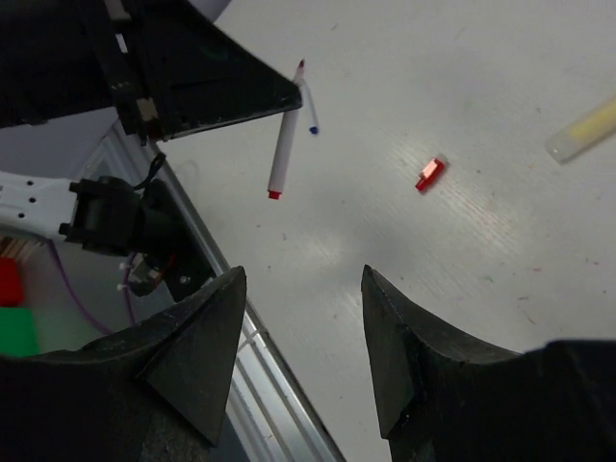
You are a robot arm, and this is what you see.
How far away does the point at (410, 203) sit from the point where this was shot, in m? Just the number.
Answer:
0.389
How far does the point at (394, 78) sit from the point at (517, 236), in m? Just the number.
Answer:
0.223
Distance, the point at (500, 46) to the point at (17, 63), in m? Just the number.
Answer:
0.401
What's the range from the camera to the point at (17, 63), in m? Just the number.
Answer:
0.158
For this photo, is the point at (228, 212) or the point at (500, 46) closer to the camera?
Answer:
point at (500, 46)
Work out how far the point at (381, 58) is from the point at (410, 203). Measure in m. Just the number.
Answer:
0.186
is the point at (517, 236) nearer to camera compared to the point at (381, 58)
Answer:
yep
